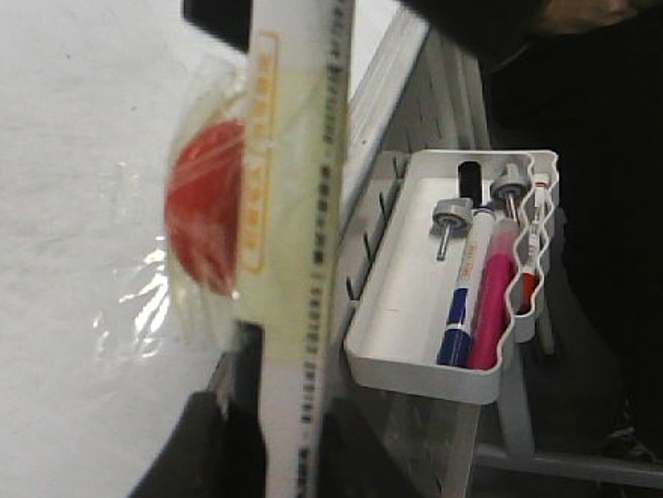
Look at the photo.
Could you estimate how far the point at column 152, row 441 is from the camera?
Answer: I'd say 0.205 m.
Could you estimate how far the barrel at column 296, row 210 is from the camera?
Answer: I'd say 0.105 m.
Could you estimate how far the point at column 70, row 216 is from the camera?
Answer: I'd say 0.226 m.
Could you estimate how far the point at column 168, row 35 is from the camera?
Answer: I'd say 0.294 m.
Could you estimate how far the point at column 446, row 195 is from the camera?
Answer: I'd say 0.544 m.
Could you estimate how far the point at column 270, row 6 is from the camera?
Answer: I'd say 0.103 m.
What is the depth value of the point at column 276, row 451?
Answer: 0.105 m.
